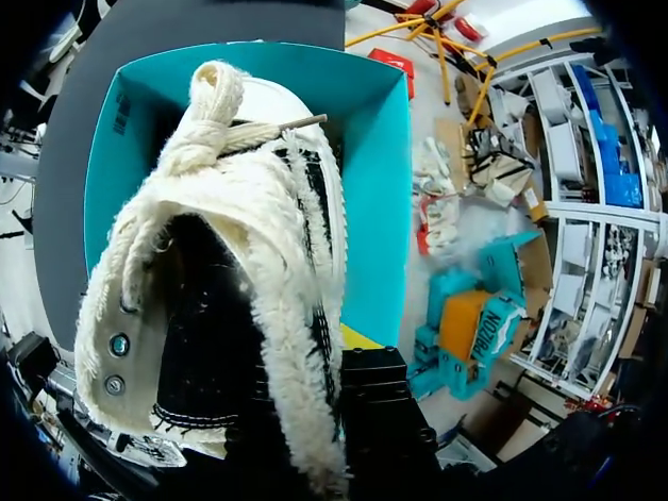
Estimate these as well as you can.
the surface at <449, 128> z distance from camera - 1220 mm
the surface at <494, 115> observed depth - 1317 mm
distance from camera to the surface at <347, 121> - 273 mm
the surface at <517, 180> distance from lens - 995 mm
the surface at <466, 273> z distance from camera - 1178 mm
